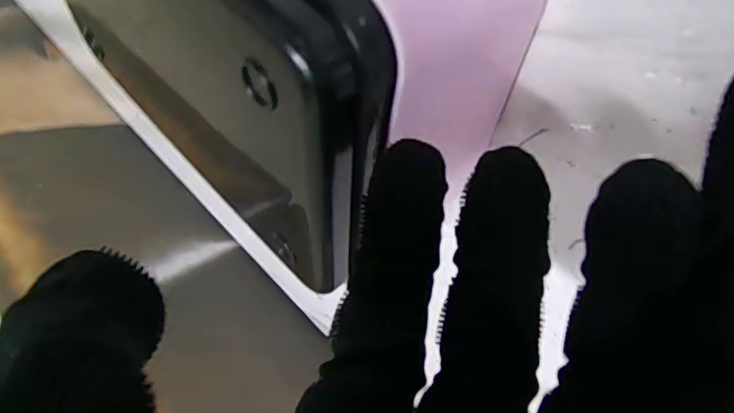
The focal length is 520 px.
> Need depth of pixel [537, 80] from the camera. I need it in centimetres. Tell me briefly.
Its depth is about 15.9 cm.
> Judge whether pixel [220, 223] lies more than 130 cm away from the camera. (yes/no)
No.
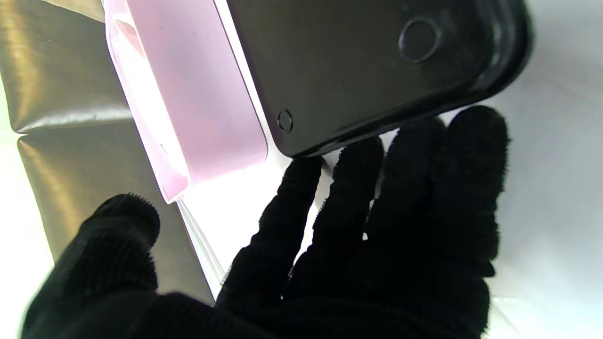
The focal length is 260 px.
> Need depth of pixel [540, 313] from the camera. I need it in centimetres. Tell me briefly.
Its depth is about 8.8 cm.
> Judge whether pixel [496, 285] lies more than 24 cm away from the camera. (yes/no)
No.
